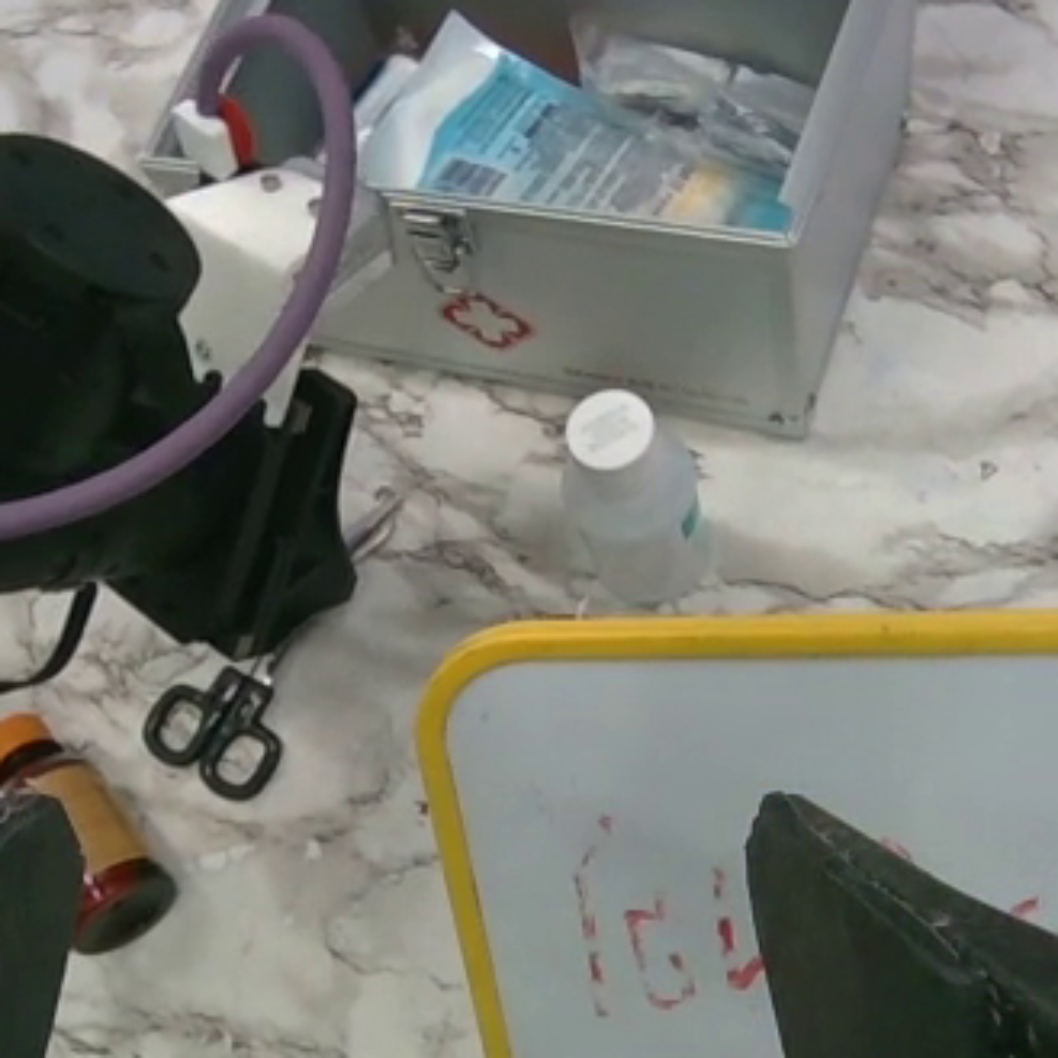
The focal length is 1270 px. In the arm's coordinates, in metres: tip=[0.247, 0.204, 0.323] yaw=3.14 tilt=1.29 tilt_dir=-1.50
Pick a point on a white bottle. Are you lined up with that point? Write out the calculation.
White bottle: at (631, 483)
Going straight down, the gripper lands at: (604, 1000)
Gap right in the picture: about 0.006 m
Gap up in the picture: about 0.173 m
Picture right, in the arm's axes = (cos(yaw), sin(yaw)) = (cos(3.14), sin(3.14)) = (-1.000, 0.002)
Picture up, in the arm's axes = (-sin(yaw), cos(yaw)) = (-0.002, -1.000)
Move = gap right * picture right + gap up * picture up = 0.006 * (-1.000, 0.002) + 0.173 * (-0.002, -1.000) = (-0.006, -0.173) m
Goal = tip + move = (0.247, 0.204) + (-0.006, -0.173) = (0.241, 0.031) m
Length of the move = sqrt((-0.006)^2 + (-0.173)^2) = 0.173 m
Lined up (within 0.02 m)? 0.173 >= 0.02, so no
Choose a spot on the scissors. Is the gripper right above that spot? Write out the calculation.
Scissors: at (210, 731)
Going straight down, the gripper lands at: (604, 1000)
Gap right in the picture: about -0.182 m
Gap up in the picture: about 0.142 m
Picture right, in the arm's axes = (cos(yaw), sin(yaw)) = (cos(3.14), sin(3.14)) = (-1.000, 0.002)
Picture up, in the arm's axes = (-sin(yaw), cos(yaw)) = (-0.002, -1.000)
Move = gap right * picture right + gap up * picture up = -0.182 * (-1.000, 0.002) + 0.142 * (-0.002, -1.000) = (0.182, -0.142) m
Goal = tip + move = (0.247, 0.204) + (0.182, -0.142) = (0.429, 0.062) m
Length of the move = sqrt(0.182^2 + (-0.142)^2) = 0.231 m
Lined up (within 0.02 m)? 0.231 >= 0.02, so no
